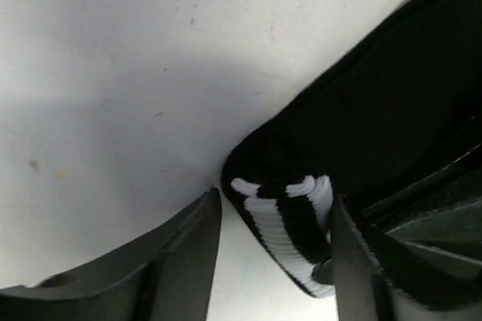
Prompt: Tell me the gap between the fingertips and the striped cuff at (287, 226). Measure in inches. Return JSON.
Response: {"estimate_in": 0.4}

